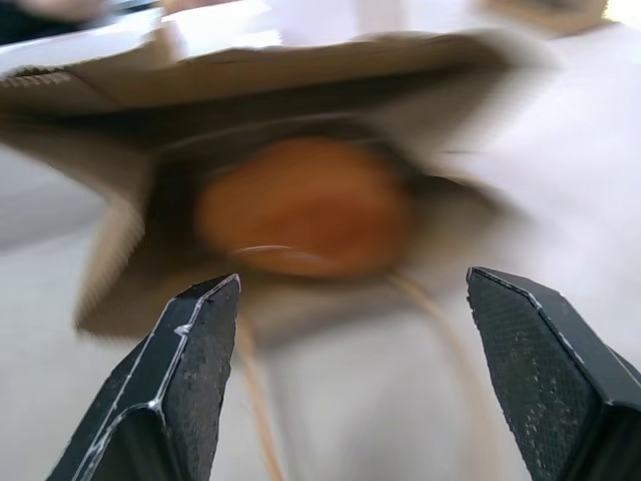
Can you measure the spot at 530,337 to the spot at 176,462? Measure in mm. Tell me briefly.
The spot at 176,462 lies at a distance from the spot at 530,337 of about 65 mm.
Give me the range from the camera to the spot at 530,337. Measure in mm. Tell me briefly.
In camera coordinates, the spot at 530,337 has a depth of 73 mm.
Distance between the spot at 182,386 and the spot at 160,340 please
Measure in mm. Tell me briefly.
The spot at 182,386 and the spot at 160,340 sit about 9 mm from each other.
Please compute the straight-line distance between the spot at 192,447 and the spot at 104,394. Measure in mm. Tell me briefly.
Straight-line distance, the spot at 192,447 to the spot at 104,394: 17 mm.
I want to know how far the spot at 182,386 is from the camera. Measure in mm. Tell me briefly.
From the viewpoint of this photo, the spot at 182,386 is 64 mm away.
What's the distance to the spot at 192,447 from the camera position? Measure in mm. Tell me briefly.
Along the camera's viewing axis, the spot at 192,447 is 66 mm out.
